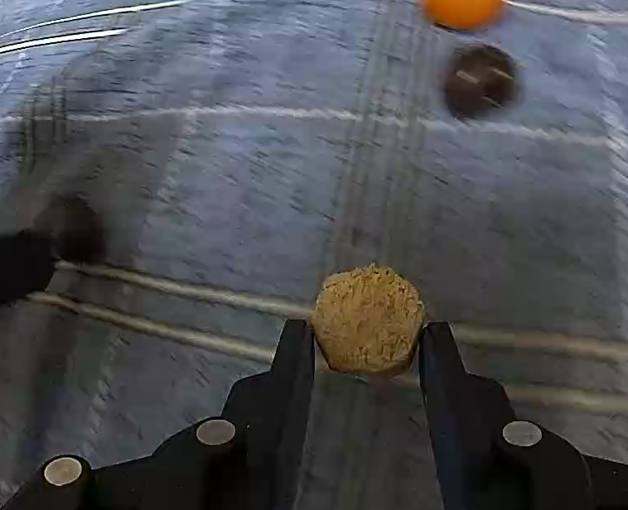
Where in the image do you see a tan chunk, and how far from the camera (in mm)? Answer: (370,326), 116 millimetres
